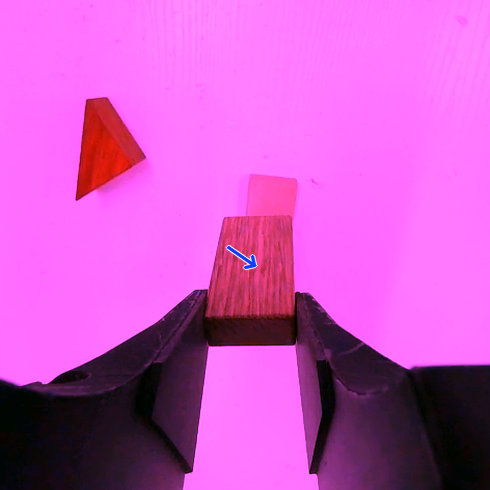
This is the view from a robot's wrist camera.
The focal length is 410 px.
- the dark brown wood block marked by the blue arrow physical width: 1.1 inches
